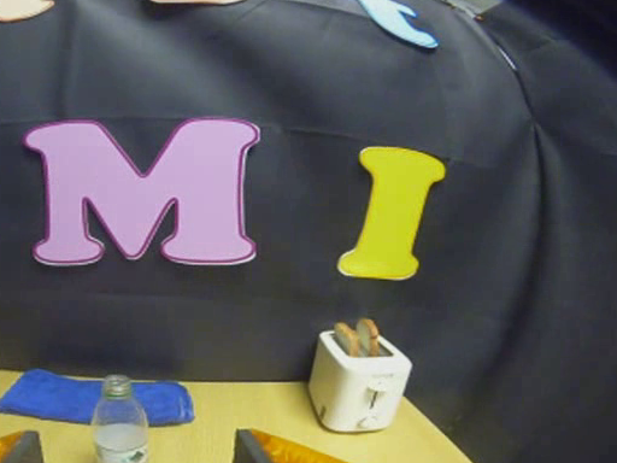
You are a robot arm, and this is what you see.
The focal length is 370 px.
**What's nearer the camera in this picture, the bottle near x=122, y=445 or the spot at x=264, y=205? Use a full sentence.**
Comparing how far the bottle near x=122, y=445 and the spot at x=264, y=205 are from the camera, the nearer is the bottle near x=122, y=445.

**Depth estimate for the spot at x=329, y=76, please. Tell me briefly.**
The spot at x=329, y=76 is at a depth of 54.7cm.

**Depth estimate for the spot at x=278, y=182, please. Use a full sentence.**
Seen from the camera, the spot at x=278, y=182 lies at a depth of 56.1cm.

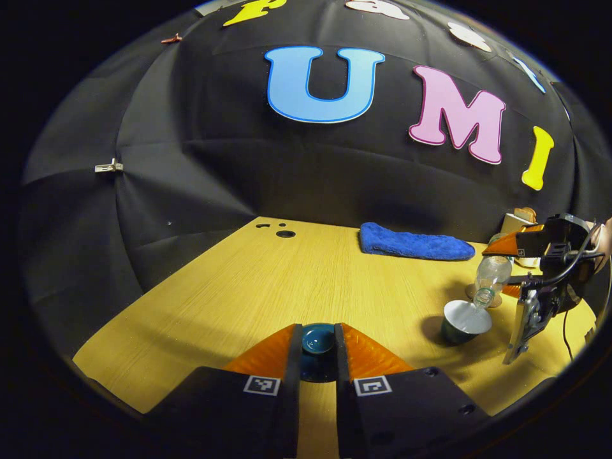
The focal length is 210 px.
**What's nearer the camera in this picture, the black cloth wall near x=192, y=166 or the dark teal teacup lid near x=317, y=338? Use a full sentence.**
Comparing how far the black cloth wall near x=192, y=166 and the dark teal teacup lid near x=317, y=338 are from the camera, the nearer is the dark teal teacup lid.

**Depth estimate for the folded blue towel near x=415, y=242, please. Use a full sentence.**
The folded blue towel near x=415, y=242 is at a depth of 56.7cm.

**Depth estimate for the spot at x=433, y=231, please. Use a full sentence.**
Seen from the camera, the spot at x=433, y=231 lies at a depth of 63.0cm.

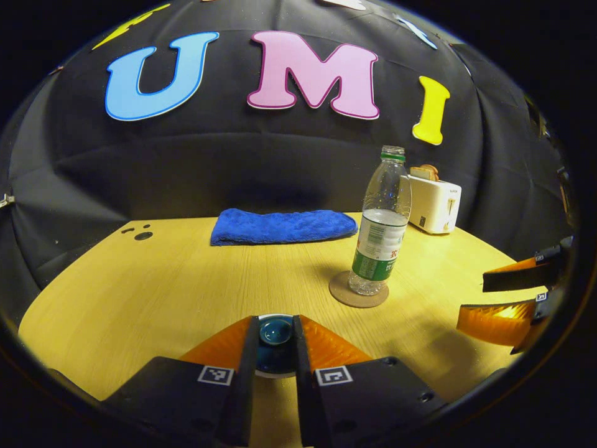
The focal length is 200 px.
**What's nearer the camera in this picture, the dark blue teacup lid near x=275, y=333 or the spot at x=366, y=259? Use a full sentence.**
Comparing how far the dark blue teacup lid near x=275, y=333 and the spot at x=366, y=259 are from the camera, the nearer is the dark blue teacup lid near x=275, y=333.

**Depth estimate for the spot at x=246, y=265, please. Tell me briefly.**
The spot at x=246, y=265 is at a depth of 35.4cm.

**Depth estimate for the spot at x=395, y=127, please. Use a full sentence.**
Seen from the camera, the spot at x=395, y=127 lies at a depth of 51.2cm.

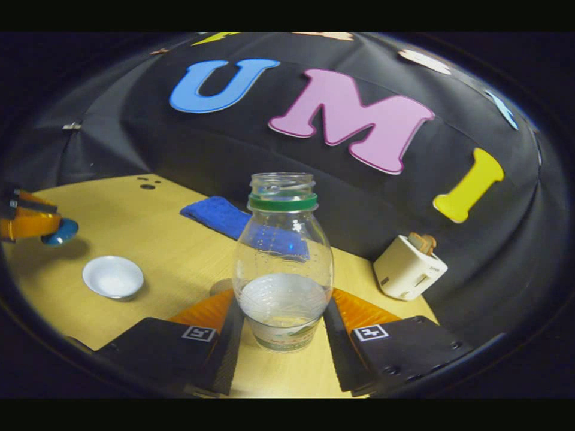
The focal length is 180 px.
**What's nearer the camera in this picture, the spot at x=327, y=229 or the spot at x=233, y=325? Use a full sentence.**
Comparing how far the spot at x=327, y=229 and the spot at x=233, y=325 are from the camera, the nearer is the spot at x=233, y=325.

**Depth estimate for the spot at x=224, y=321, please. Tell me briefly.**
The spot at x=224, y=321 is at a depth of 8.0cm.

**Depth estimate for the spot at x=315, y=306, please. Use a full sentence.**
Seen from the camera, the spot at x=315, y=306 lies at a depth of 9.4cm.

